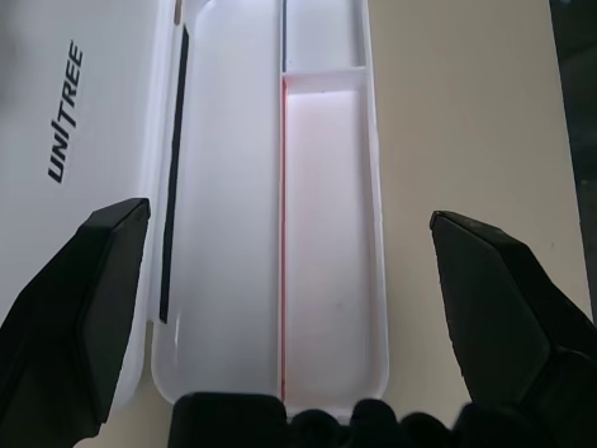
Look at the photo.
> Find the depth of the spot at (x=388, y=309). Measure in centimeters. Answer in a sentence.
The spot at (x=388, y=309) sits 19.6 cm from the camera.
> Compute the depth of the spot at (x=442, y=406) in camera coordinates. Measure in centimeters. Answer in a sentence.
Relative to the camera, the spot at (x=442, y=406) sits at a depth of 18.4 cm.
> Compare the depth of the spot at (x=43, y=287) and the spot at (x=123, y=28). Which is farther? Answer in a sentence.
Of the spot at (x=43, y=287) and the spot at (x=123, y=28), the camera is farther from the spot at (x=123, y=28).
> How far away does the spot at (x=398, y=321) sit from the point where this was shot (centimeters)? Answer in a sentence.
The picture puts the spot at (x=398, y=321) at a depth of 19.4 cm.
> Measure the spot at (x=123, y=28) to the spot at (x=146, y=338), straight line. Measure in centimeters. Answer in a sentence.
The spot at (x=146, y=338) lies at a distance from the spot at (x=123, y=28) of about 12.9 cm.
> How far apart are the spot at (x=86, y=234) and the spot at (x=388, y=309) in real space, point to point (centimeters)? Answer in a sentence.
The vector from the spot at (x=86, y=234) to the spot at (x=388, y=309) has a length of 13.1 cm.
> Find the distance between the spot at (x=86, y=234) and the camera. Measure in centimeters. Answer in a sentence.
The depth of the spot at (x=86, y=234) is 9.3 cm.
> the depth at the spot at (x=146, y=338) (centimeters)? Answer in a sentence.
The picture puts the spot at (x=146, y=338) at a depth of 19.2 cm.
